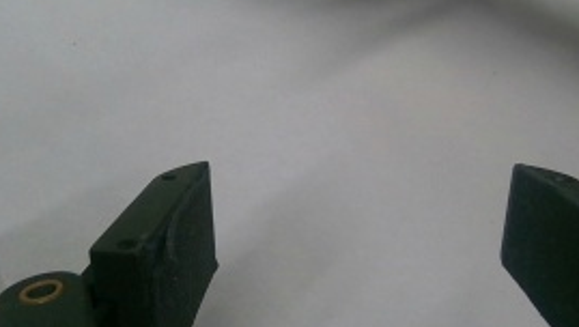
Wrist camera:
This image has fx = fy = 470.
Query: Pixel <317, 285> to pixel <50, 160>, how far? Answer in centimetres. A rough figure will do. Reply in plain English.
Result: The estimated distance from pixel <50, 160> to pixel <317, 285> is 9 cm.
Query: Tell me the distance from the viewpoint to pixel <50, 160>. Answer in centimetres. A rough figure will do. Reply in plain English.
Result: The range from the camera to pixel <50, 160> is 14 cm.
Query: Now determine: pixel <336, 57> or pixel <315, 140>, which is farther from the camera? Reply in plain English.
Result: Between pixel <336, 57> and pixel <315, 140>, the more distant from the lens is pixel <336, 57>.
